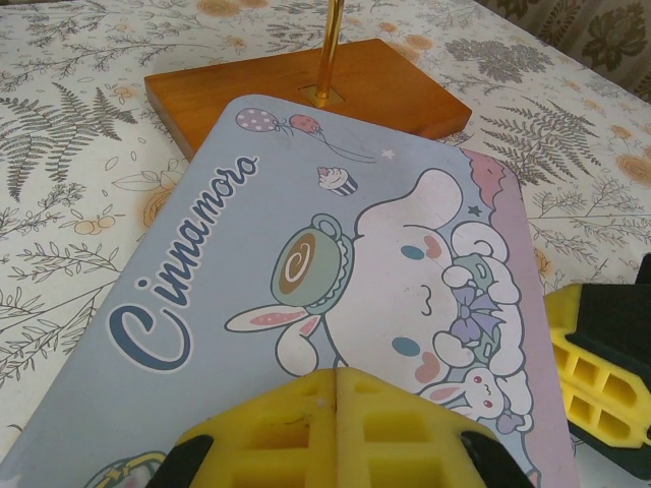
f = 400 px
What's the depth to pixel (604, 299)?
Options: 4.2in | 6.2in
6.2in
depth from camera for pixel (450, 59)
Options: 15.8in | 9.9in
15.8in
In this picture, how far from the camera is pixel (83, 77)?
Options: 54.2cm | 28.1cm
28.1cm
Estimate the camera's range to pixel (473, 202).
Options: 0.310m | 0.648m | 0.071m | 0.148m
0.148m
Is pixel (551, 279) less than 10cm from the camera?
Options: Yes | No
No
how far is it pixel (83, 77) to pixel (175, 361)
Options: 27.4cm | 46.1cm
27.4cm
